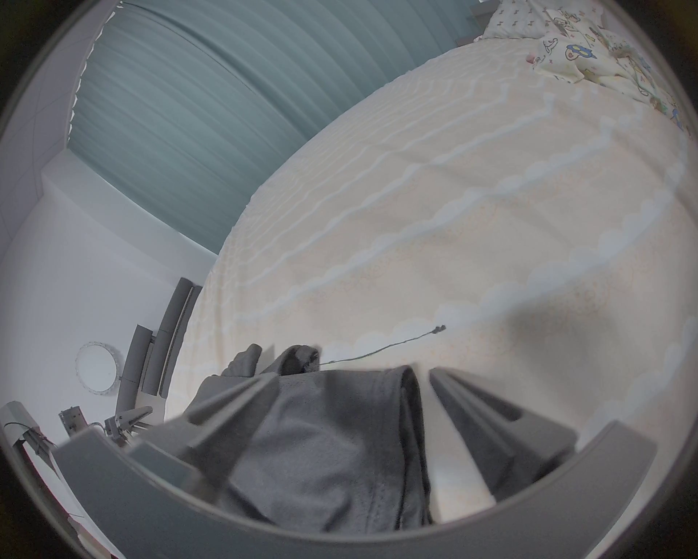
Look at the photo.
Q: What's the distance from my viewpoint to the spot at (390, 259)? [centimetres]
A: Maybe 14.2 cm.
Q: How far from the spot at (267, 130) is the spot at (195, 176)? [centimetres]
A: Looks like 80.1 cm.
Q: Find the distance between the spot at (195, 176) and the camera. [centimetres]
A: Estimated at 123.3 cm.
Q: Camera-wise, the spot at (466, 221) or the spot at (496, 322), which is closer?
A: The spot at (496, 322) is nearer.
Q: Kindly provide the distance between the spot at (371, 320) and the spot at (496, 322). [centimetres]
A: Approximately 7.6 cm.
